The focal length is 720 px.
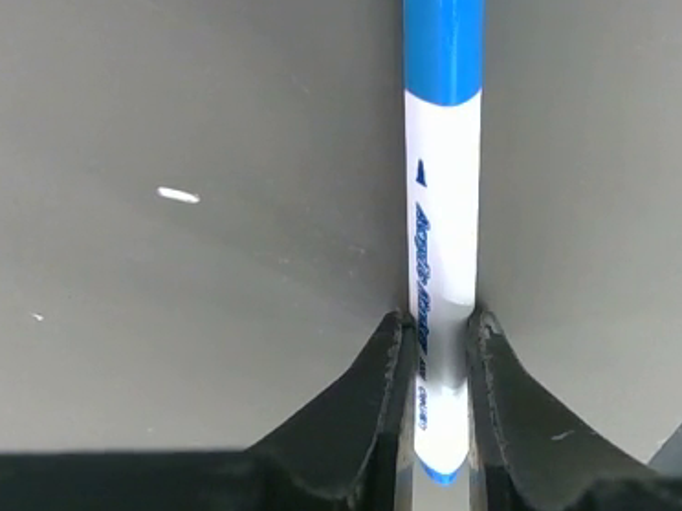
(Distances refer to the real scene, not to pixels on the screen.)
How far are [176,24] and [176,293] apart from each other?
0.059m

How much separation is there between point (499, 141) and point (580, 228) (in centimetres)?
2.3

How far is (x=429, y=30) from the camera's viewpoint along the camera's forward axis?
0.103 metres

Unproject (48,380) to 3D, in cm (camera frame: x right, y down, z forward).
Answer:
(-7.0, 3.0, 18.3)

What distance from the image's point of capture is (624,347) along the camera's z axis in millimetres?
143

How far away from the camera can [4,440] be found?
20.1 centimetres

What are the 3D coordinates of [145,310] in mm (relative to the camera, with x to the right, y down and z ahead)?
(-42, 12, 164)

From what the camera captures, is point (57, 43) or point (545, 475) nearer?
point (545, 475)

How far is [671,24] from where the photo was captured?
0.347 feet

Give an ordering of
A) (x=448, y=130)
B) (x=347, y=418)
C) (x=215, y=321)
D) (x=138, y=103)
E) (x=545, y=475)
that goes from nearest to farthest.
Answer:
(x=545, y=475) → (x=347, y=418) → (x=448, y=130) → (x=138, y=103) → (x=215, y=321)

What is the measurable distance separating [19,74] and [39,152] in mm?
16

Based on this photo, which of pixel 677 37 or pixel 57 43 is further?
pixel 57 43

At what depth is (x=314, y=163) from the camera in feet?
0.439

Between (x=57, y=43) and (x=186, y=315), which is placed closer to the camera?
(x=57, y=43)

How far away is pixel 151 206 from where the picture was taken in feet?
0.483

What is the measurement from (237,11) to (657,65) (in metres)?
0.070

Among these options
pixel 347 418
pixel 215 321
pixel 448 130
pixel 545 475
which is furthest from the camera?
pixel 215 321

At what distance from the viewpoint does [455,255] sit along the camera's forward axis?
12.7 cm

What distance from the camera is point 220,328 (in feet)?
0.533

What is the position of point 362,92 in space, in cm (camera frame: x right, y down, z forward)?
(0.4, -2.8, 12.4)

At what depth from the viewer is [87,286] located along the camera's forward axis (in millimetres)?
163

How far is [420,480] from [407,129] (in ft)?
0.322
